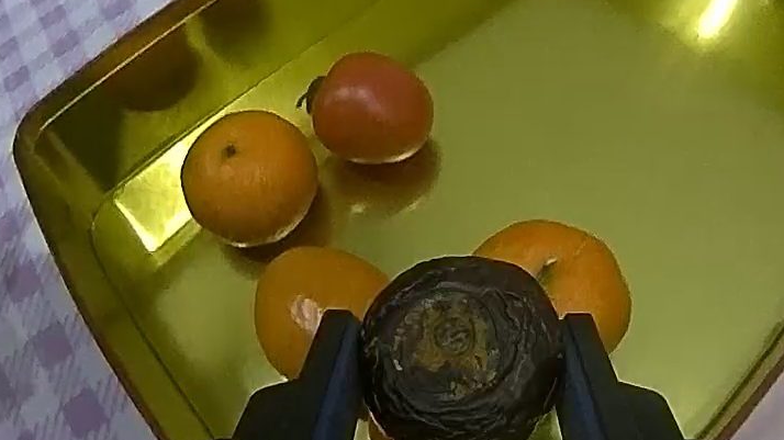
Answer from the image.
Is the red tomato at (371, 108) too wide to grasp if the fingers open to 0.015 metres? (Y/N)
Y
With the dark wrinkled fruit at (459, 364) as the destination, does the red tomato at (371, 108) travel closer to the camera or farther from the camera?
Closer
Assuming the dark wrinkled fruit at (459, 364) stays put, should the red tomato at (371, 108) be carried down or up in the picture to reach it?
Down
